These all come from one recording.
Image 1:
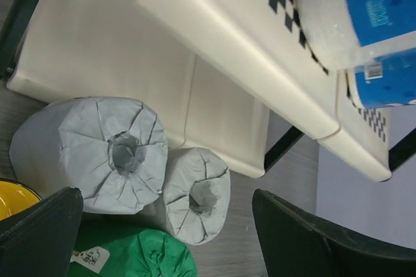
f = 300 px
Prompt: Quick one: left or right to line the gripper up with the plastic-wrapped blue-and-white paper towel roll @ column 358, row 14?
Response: right

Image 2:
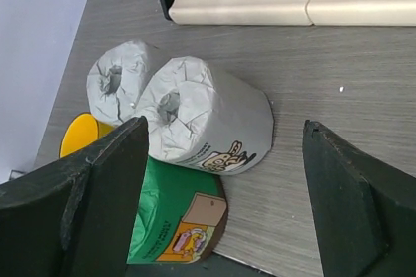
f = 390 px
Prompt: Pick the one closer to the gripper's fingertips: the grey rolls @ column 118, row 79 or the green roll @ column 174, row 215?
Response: green roll

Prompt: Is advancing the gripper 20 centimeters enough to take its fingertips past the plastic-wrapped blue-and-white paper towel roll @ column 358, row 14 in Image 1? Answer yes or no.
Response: yes

